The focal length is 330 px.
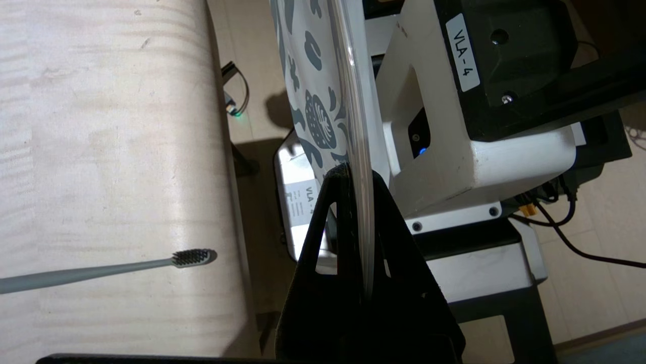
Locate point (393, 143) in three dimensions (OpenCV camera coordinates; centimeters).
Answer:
(7.9, -4.9, 36.7)

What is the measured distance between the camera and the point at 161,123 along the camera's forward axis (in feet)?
0.824

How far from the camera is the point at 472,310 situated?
373mm

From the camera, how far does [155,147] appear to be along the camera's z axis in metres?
0.248

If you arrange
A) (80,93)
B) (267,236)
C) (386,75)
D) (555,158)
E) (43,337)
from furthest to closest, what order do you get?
(267,236)
(386,75)
(80,93)
(43,337)
(555,158)

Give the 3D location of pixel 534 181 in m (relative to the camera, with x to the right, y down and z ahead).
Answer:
(0.130, -0.004, 0.200)

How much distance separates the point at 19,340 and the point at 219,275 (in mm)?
137

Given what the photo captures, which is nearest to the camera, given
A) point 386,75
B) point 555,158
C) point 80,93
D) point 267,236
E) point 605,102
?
point 605,102

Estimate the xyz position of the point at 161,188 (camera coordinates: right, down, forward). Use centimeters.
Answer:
(-12.0, 0.1, 24.4)

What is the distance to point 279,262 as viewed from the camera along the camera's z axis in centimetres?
96.8

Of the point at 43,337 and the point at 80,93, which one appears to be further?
the point at 80,93

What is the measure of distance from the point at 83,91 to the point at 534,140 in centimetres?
31.0

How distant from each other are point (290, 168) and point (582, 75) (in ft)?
2.164

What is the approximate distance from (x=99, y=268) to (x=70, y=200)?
5.5cm

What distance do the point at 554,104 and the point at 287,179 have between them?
0.645m

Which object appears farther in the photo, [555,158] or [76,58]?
[76,58]

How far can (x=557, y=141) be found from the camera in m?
0.170

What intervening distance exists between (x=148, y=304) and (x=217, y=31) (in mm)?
1041

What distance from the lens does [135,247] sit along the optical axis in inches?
9.29

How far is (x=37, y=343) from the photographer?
22.3 centimetres

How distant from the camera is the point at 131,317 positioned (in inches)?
9.01

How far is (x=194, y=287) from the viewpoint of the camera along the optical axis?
0.236 metres

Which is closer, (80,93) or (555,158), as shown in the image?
(555,158)
